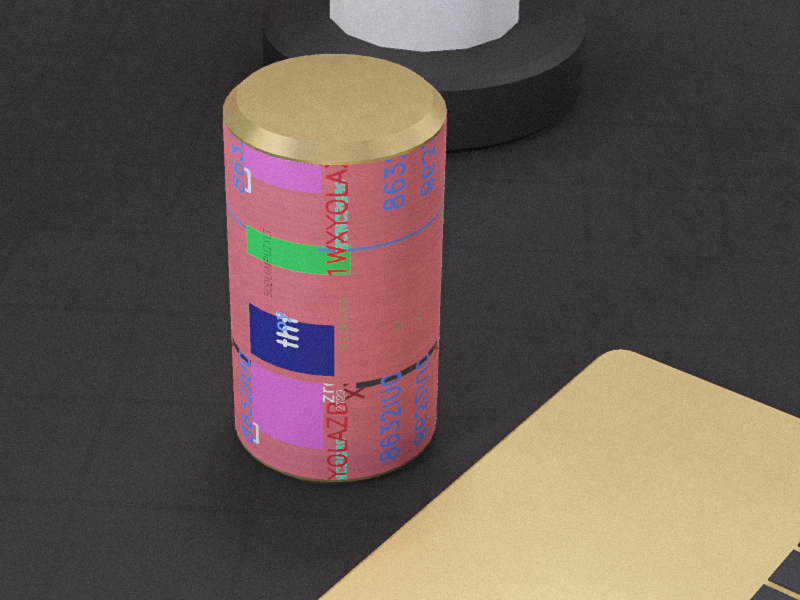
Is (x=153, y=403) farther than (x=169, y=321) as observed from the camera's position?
No

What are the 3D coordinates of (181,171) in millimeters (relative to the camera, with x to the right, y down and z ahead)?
(-89, -53, 749)

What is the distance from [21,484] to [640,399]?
0.201m

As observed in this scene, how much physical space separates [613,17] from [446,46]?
14.7 cm

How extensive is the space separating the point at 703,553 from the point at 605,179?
0.808 ft

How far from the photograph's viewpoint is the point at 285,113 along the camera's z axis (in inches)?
20.78

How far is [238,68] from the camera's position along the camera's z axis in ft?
2.724

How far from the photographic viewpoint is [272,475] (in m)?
0.583

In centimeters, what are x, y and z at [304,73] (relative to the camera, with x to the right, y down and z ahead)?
(-2.9, -6.8, 55.0)

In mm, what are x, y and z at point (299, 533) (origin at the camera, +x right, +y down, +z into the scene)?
(-31, 71, 559)

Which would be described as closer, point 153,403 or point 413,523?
point 413,523

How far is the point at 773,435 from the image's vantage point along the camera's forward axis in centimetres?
58.5

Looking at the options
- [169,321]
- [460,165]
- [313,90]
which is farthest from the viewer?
[460,165]

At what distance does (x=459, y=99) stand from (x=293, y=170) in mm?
243

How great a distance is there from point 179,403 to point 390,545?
0.366 ft

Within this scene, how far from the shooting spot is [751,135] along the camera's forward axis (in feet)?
2.572

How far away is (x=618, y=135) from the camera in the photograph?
0.782m

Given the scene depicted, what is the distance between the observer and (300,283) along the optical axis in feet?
1.757

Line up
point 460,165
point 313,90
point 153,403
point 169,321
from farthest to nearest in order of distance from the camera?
point 460,165
point 169,321
point 153,403
point 313,90

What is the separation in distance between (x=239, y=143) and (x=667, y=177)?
10.85 inches

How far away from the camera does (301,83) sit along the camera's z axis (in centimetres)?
54.4

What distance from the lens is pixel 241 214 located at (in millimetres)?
537
